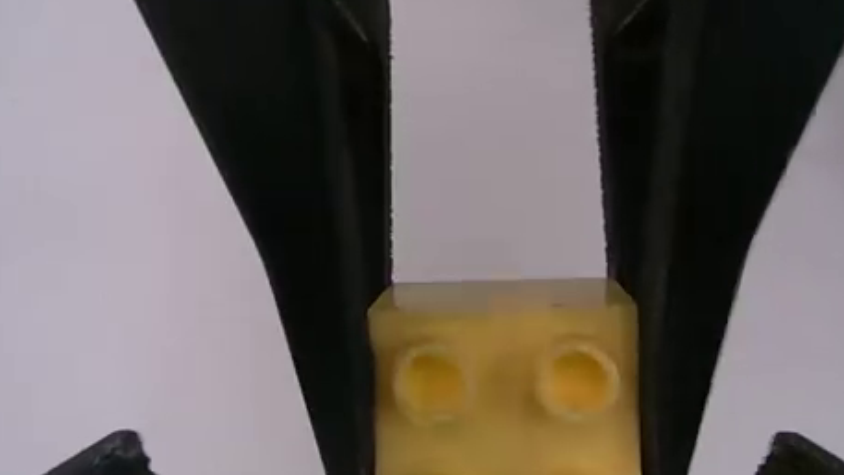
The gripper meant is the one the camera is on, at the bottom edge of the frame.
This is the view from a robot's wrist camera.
claw alignment to the block at pixel <506, 453> = right 6 mm and up 11 mm
